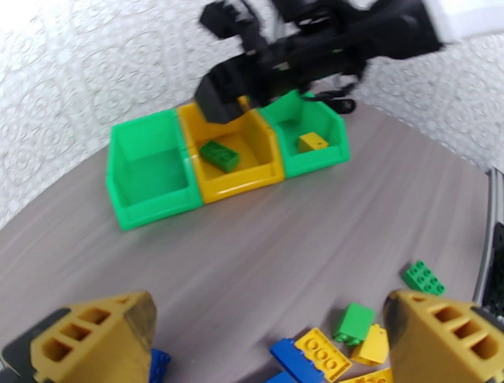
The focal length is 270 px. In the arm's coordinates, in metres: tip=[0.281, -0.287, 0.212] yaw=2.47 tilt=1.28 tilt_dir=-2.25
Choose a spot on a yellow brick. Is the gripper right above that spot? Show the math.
Yellow brick: at (313, 142)
Spot straight below the gripper: (258, 364)
Error right in the picture ≈ 0.088 m
Error up in the picture ≈ 0.324 m
Picture right, in the arm's axes = (cos(yaw), sin(yaw)) = (cos(2.47), sin(2.47)) = (-0.783, 0.622)
Picture up, in the arm's axes = (-sin(yaw), cos(yaw)) = (-0.622, -0.783)
Move = error right · picture right + error up · picture up = 0.088 · (-0.783, 0.622) + 0.324 · (-0.622, -0.783) = (-0.270, -0.199) m
Goal = tip + move = (0.281, -0.287) + (-0.270, -0.199) = (0.011, -0.486) m
Distance to move = √((-0.270)² + (-0.199)²) = 0.335 m
Lined up (within 0.02 m)? 0.335 ≥ 0.02, so no
